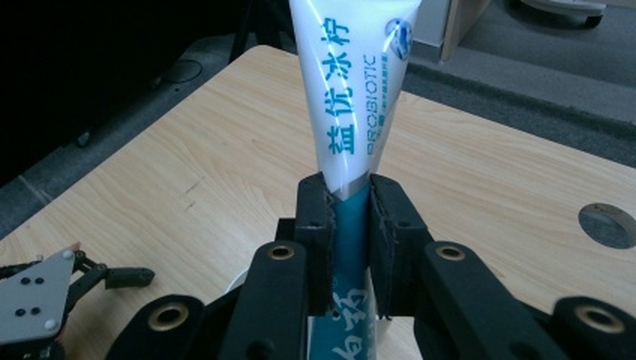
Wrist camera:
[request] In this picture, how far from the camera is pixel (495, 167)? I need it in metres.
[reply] 0.368 metres
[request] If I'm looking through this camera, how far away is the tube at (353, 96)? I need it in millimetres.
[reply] 85 millimetres
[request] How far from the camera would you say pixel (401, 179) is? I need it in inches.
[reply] 14.7 inches
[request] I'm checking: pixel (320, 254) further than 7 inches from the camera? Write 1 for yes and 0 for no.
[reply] 0
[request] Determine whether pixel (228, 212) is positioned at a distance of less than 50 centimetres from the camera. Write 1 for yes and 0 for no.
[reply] 1
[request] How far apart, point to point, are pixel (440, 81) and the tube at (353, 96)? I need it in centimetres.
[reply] 147.8 centimetres
